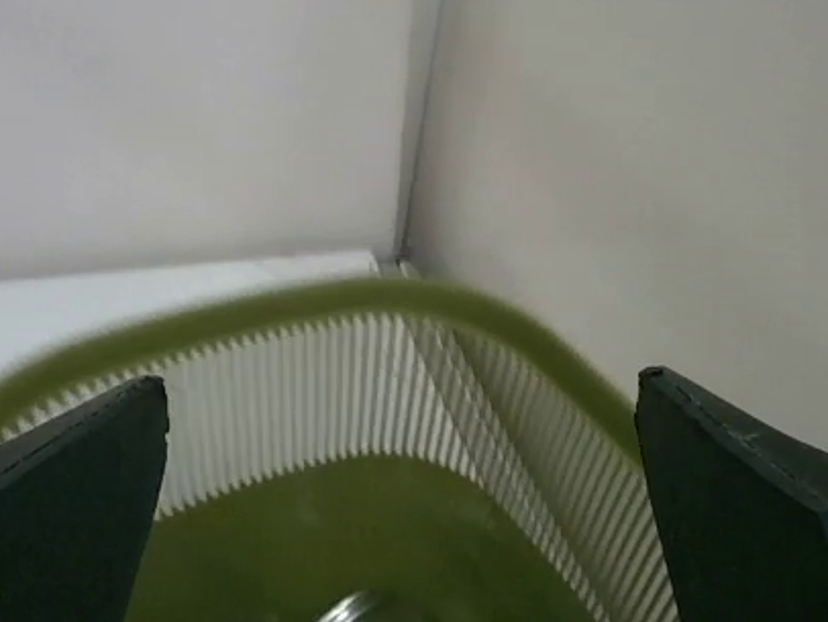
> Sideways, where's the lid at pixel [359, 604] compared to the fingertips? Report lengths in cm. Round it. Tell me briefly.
For the lid at pixel [359, 604]: 3 cm to the left.
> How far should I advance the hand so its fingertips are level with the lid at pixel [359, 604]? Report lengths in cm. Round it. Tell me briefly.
About 6 cm, forward only.
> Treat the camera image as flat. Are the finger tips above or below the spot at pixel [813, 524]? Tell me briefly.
In the camera image, the finger tips are above the spot at pixel [813, 524].
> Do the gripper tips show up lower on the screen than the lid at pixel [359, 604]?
No.
